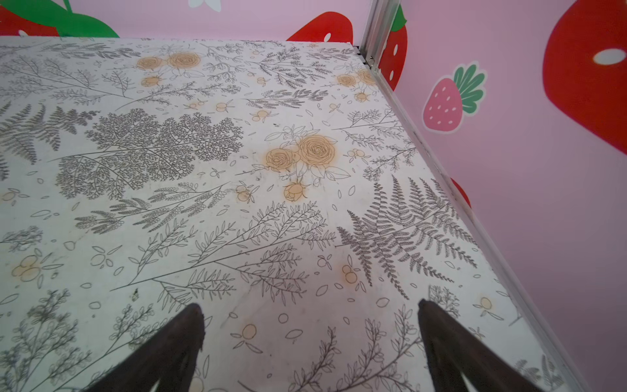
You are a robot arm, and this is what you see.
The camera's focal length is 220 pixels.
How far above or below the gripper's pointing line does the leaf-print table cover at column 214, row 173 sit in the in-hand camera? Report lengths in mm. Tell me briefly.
Offset is 11 mm up.
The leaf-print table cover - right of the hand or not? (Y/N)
N
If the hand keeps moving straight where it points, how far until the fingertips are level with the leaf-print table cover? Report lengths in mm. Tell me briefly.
Estimated 127 mm.
